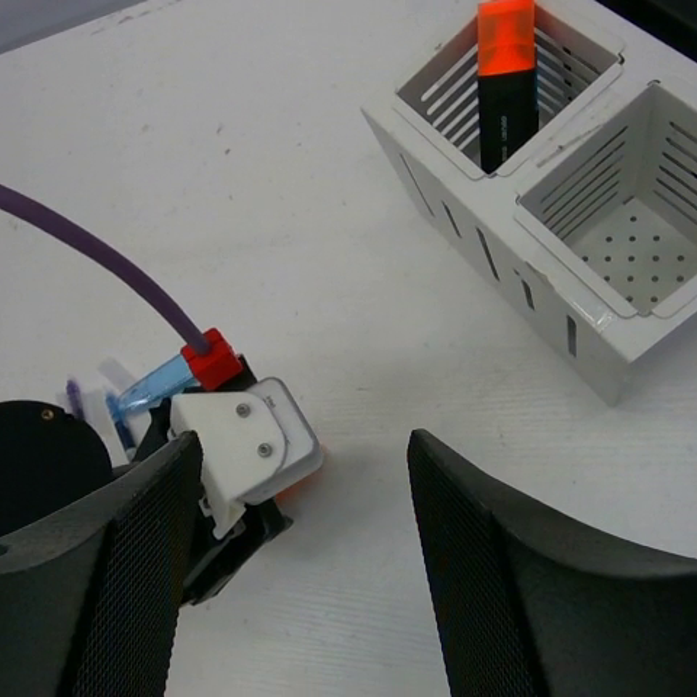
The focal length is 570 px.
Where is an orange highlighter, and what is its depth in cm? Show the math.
Pixel: (507, 76)
Edges: (479, 86), (537, 84)
Span in pixels = sqrt((537 - 479)^2 + (86 - 84)^2) = 58 px
Actual span ≈ 2.8 cm
Distance = focal length * actual span / span in pixels = 570 * 2.8 / 58 = 27.5 cm
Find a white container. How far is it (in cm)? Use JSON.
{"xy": [620, 221], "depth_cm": 33.6}
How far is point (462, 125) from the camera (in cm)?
34.7
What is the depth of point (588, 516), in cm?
32.9
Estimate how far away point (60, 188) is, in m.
0.584
